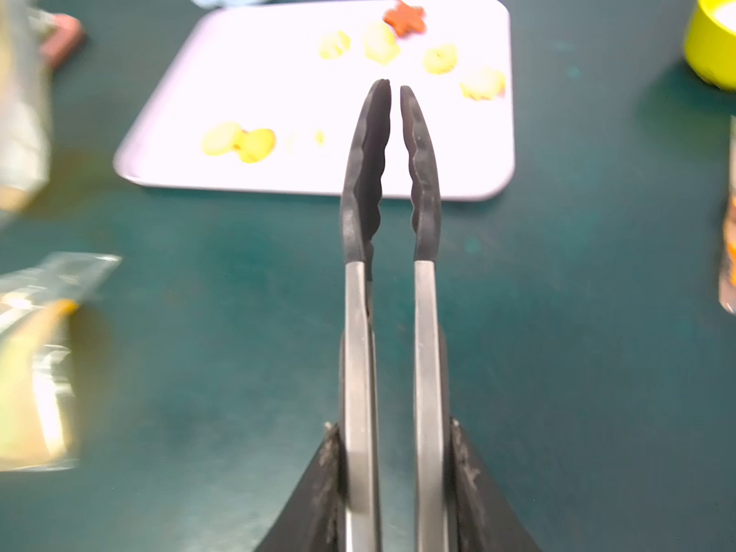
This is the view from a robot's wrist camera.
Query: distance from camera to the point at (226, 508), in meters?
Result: 0.203 m.
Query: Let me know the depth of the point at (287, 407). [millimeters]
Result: 219 mm.
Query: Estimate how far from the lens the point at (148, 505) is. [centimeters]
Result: 21.2 cm.
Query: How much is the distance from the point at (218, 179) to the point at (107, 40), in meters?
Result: 0.367 m.
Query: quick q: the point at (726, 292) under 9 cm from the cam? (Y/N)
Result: N.
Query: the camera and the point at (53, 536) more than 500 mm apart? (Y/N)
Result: N.
